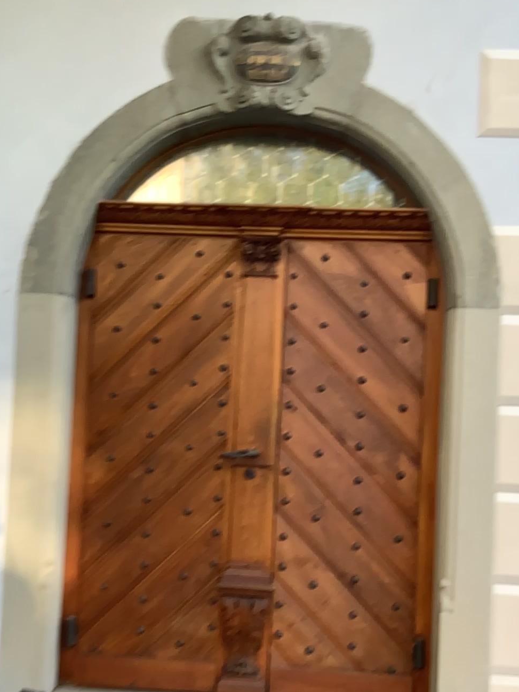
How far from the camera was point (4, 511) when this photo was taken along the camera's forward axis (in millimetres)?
3639

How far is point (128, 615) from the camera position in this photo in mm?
3732

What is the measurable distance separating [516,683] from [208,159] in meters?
2.64

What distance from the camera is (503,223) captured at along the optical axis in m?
3.72

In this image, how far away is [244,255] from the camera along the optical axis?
3882 millimetres

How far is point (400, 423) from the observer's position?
3825 mm

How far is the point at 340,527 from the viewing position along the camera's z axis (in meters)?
3.76

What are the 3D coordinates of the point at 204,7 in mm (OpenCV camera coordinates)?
(-247, -1494, 3876)

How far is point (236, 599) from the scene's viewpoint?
3.69 metres

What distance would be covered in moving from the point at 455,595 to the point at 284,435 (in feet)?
3.24

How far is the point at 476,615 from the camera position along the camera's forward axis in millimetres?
3510

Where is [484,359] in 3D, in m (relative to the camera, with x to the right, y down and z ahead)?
(0.94, 0.06, 3.63)

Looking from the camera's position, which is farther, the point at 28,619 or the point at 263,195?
the point at 263,195

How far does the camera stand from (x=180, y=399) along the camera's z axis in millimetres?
3830

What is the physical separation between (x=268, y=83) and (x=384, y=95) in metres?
0.51

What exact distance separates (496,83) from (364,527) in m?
2.01

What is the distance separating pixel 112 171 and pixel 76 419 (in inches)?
43.7

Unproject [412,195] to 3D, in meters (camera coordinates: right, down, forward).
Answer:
(0.66, -0.65, 3.77)

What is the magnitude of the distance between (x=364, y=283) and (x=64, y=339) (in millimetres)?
1354
